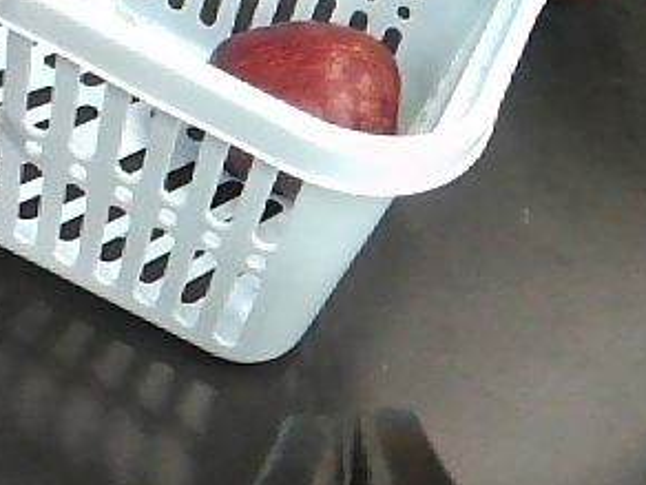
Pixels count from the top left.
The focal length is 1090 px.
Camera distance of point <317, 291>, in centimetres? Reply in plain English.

Measured from the camera, point <317, 291> is 38.1 centimetres away.

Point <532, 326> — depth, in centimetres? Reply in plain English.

From the viewpoint of this photo, point <532, 326> is 48.1 centimetres away.

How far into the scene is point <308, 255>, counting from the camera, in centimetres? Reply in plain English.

Measured from the camera, point <308, 255> is 35.5 centimetres away.

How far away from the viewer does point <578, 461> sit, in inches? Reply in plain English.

The depth of point <578, 461> is 17.5 inches.

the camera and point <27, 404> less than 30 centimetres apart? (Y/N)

N

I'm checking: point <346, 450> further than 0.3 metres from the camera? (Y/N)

N

